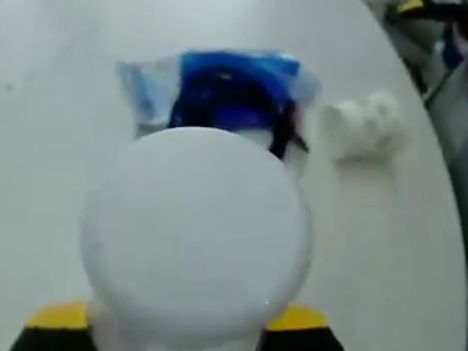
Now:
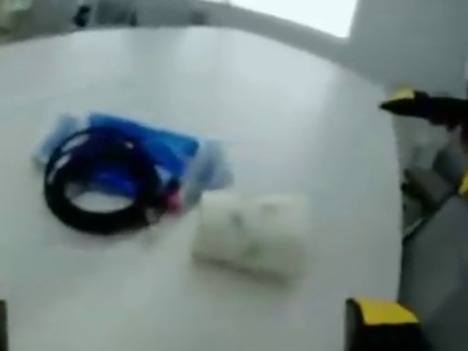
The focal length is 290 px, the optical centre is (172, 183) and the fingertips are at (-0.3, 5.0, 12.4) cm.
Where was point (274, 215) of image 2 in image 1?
[386, 111]
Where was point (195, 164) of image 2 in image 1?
[298, 81]
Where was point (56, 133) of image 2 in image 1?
[133, 86]
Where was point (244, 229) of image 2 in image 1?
[376, 128]
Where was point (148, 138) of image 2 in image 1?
[247, 67]
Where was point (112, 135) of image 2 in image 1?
[214, 73]
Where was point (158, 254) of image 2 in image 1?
[311, 170]
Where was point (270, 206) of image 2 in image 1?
[381, 105]
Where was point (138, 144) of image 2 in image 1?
[243, 75]
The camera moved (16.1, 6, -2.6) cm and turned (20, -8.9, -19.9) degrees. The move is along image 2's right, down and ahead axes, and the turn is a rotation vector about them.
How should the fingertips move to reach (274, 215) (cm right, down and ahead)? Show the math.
In image 1: (386, 111)
Lens distortion: too large to triangulate
Depth by eye ≈ 20.9 cm
Right of the camera ≈ 7.7 cm
Down from the camera ≈ 2.4 cm
Offset = (right, down, depth) - fingertips = (7.7, 2.4, 20.9) - (-0.3, 5.0, 12.4) = (8.0, -2.6, 8.5) cm
If I closed now, would that point be between the fingertips? no
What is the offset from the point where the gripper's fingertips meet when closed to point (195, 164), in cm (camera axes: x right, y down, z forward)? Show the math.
In image 1: (298, 81)
Lens distortion: too large to triangulate
Depth by eye ≈ 29.0 cm
Right of the camera = (x - centre x) · depth / focal length = (195 - 172) · 29.0 / 290 = 2.3 cm
Down from the camera = (y - centre y) · depth / focal length = (164 - 183) · 29.0 / 290 = -1.9 cm
Offset = (right, down, depth) - fingertips = (2.3, -1.9, 29.0) - (-0.3, 5.0, 12.4) = (2.6, -6.9, 16.6) cm
If I closed now, would that point be between the fingertips? no
